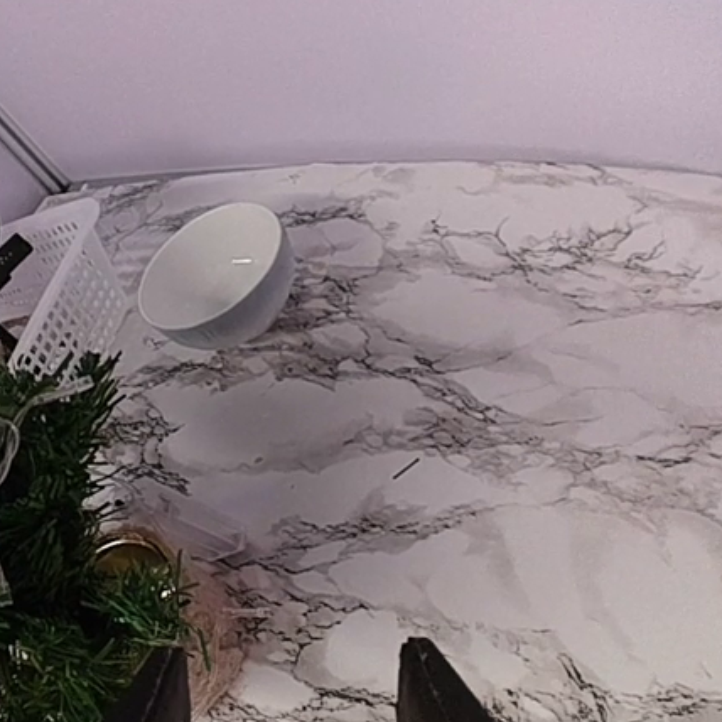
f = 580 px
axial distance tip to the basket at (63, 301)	34.7 centimeters.
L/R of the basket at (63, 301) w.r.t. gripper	Left.
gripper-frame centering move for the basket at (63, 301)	Left 17.3 centimeters, down 4.6 centimeters.
